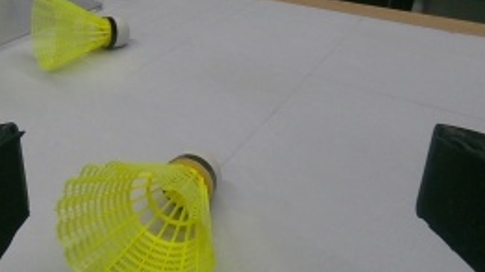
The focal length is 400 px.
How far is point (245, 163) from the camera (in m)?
0.227
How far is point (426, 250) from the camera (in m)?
0.177
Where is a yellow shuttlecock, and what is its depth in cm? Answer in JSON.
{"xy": [73, 32], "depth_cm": 32.0}
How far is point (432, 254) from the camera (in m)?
0.175
